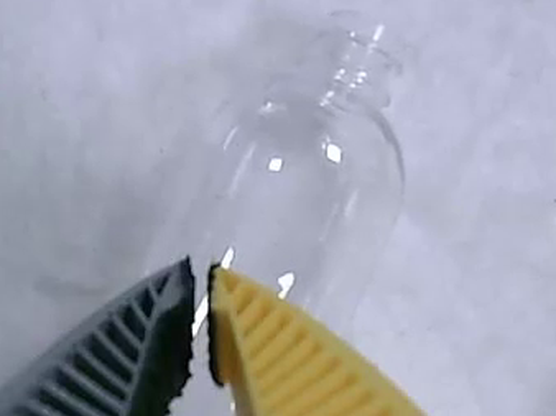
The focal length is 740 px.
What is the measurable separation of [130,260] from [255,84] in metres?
0.051

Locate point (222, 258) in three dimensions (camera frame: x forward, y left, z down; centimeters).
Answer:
(16.9, 1.3, 1.2)

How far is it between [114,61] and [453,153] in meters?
0.084

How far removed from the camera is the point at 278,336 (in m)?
0.118

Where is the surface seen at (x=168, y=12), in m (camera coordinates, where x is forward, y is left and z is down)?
(0.181, 0.027, -0.049)

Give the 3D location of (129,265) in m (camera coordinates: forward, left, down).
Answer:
(0.170, 0.034, 0.013)

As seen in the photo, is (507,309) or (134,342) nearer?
(134,342)

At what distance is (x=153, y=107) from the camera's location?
0.579 feet

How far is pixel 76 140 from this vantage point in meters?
0.176

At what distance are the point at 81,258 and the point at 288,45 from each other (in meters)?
0.071

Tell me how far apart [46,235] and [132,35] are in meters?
0.053

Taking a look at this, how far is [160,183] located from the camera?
173 millimetres

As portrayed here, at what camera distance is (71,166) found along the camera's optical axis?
0.575 ft

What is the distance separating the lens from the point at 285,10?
17.9 centimetres

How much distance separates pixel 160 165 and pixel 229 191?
18 mm

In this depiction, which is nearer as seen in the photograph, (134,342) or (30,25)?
(134,342)

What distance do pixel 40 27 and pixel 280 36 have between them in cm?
6.0

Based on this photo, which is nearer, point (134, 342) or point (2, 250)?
point (134, 342)

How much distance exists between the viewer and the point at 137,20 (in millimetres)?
181

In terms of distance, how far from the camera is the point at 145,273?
0.169m

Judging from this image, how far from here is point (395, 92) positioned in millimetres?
174
